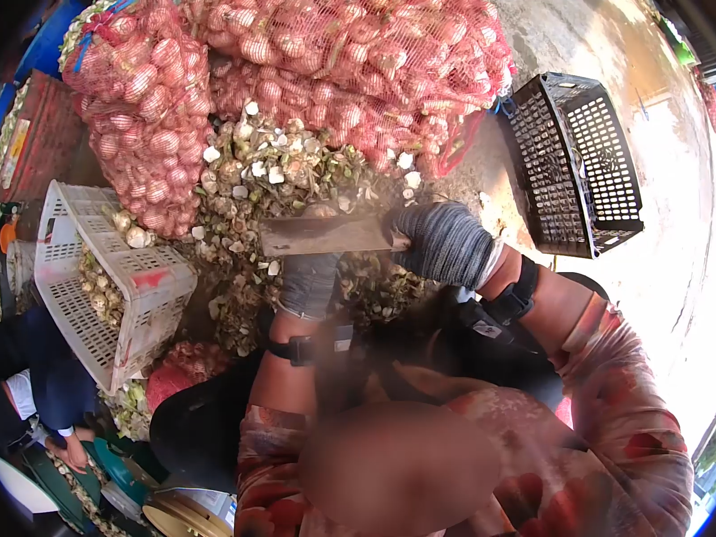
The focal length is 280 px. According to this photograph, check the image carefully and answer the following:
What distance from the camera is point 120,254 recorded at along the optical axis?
1.507 feet

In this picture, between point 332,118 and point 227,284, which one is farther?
point 227,284

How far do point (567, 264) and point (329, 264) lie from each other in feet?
2.419

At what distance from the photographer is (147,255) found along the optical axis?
52.6cm

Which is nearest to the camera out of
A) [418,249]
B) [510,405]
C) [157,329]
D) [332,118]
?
[510,405]

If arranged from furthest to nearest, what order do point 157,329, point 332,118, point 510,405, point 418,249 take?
point 157,329 > point 332,118 > point 418,249 > point 510,405

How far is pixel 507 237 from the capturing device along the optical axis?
2.114 feet

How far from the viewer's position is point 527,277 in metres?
0.241

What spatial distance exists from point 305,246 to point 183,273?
1.800 ft

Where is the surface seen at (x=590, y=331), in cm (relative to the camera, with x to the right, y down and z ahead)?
(24.3, 6.4, 20.5)

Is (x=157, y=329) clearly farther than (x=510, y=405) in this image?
Yes

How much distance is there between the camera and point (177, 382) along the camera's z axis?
535mm

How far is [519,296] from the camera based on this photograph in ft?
0.792

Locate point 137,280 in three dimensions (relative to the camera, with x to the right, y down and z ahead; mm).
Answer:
(-445, 23, 423)

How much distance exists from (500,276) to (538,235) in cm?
51.6

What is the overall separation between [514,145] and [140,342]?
1084 mm

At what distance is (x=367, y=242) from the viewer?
281 mm

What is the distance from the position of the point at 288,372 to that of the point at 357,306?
337 mm

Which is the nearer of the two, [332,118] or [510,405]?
[510,405]

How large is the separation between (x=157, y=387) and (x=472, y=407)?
67.0 cm

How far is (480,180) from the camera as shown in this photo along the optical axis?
24.91 inches

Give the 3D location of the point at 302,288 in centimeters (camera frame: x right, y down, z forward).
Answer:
(-6.1, 2.2, 29.8)

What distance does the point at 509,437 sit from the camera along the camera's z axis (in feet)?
0.567
